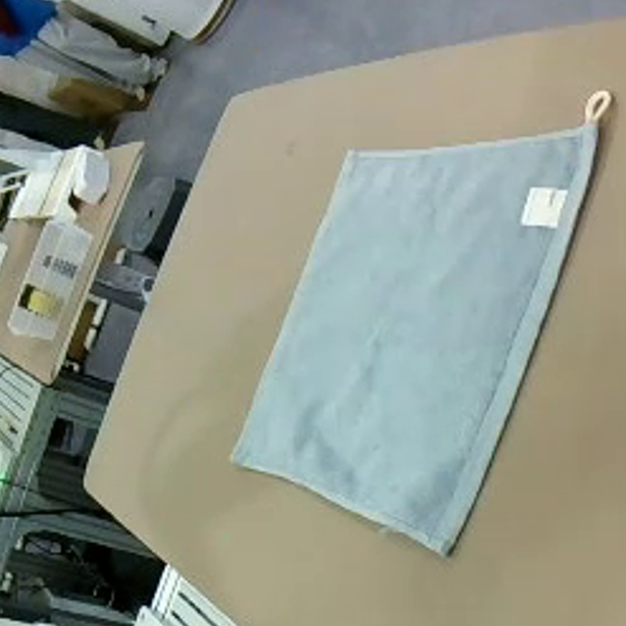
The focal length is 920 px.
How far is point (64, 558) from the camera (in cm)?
247.2
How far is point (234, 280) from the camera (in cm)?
106.3
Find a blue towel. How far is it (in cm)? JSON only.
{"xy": [396, 368], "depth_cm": 76.6}
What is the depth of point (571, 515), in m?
0.577
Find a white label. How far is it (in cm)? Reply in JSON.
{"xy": [543, 214], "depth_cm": 67.2}
